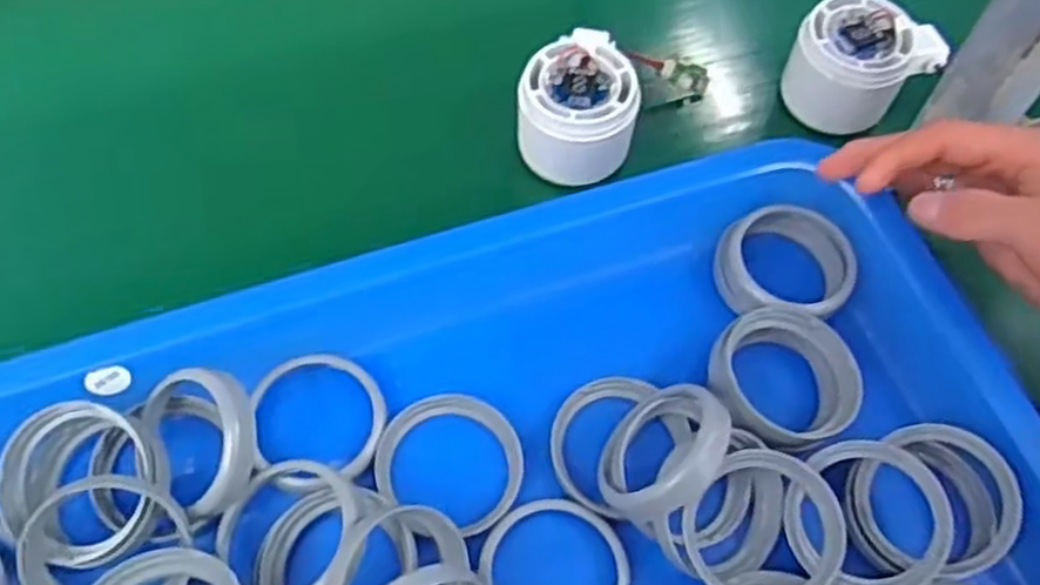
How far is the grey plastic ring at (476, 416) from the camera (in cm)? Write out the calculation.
Edges: (373, 464), (523, 464)
Actual size ≈ 6.2 cm
Size in pixels = 523 - 373 = 150 px
Focal length ≈ 900 px
Depth = focal length · actual size / size in pixels = 900 · 6.2 / 150 = 37.2 cm
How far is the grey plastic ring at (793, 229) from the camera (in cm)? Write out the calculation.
Edges: (712, 262), (858, 262)
Actual size ≈ 6.7 cm
Size in pixels = 858 - 712 = 146 px
Depth = focal length · actual size / size in pixels = 900 · 6.7 / 146 = 41.3 cm
